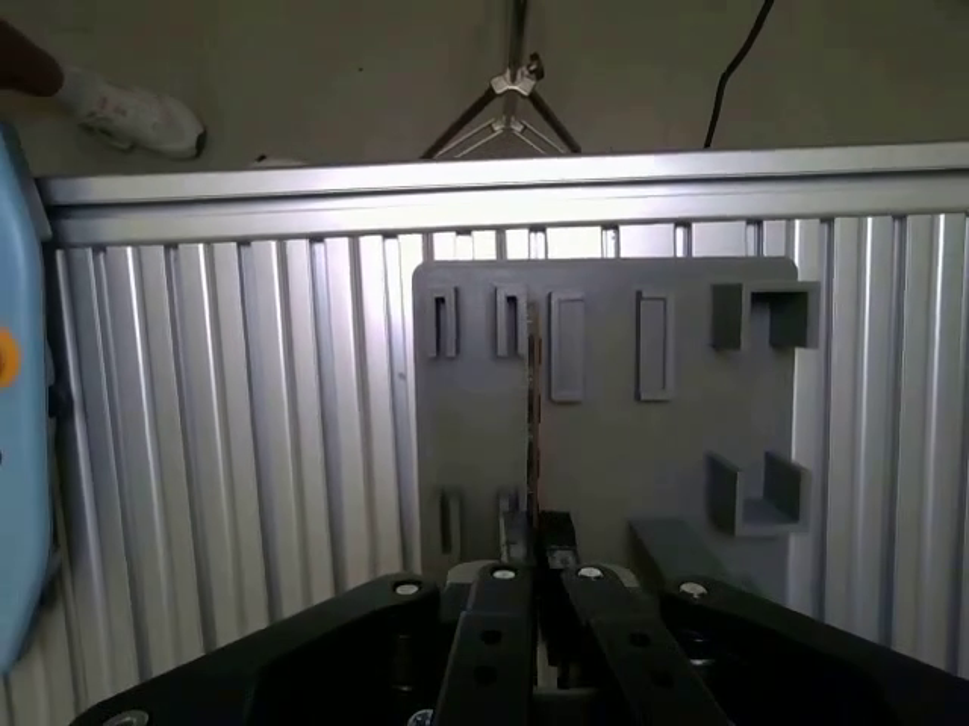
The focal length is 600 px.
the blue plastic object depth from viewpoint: 29.4 centimetres
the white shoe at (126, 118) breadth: 10.6 centimetres
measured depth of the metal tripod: 75.7 centimetres
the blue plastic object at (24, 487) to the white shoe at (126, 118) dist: 95.8 centimetres
